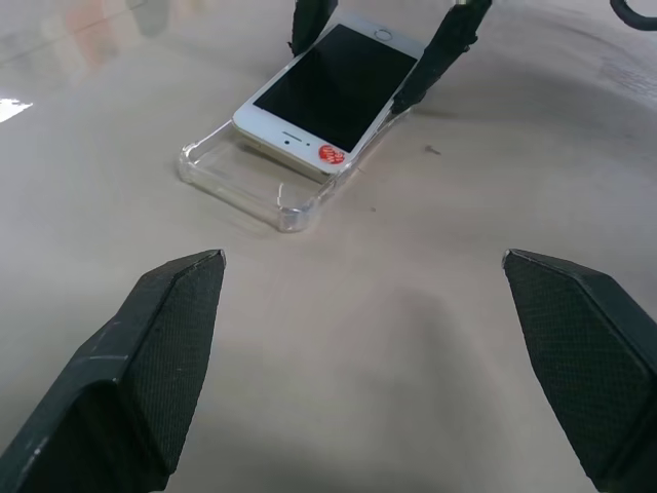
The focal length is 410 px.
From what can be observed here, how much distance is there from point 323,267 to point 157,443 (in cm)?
8.1

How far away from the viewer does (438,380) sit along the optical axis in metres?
0.114

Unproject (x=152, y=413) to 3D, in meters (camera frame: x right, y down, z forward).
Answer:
(-0.027, 0.026, 0.062)

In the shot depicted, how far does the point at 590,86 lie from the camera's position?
24.3 cm

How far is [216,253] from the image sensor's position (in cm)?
9.5

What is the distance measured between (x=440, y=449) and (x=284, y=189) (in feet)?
0.337

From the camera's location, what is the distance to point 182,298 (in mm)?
75

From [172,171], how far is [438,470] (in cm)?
13.3

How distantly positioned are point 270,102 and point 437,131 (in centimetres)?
8.1

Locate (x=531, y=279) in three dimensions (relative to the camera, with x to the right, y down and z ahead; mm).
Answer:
(45, 7, 89)

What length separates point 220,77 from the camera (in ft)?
0.639

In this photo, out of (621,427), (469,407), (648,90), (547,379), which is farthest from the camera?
(648,90)

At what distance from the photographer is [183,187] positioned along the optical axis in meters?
0.150

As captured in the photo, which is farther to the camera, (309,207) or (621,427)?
(309,207)

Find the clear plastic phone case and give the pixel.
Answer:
(257,186)

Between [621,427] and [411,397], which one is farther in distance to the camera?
[411,397]

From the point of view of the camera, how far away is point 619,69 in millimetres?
261

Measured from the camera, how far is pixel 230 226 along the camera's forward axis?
0.467ft
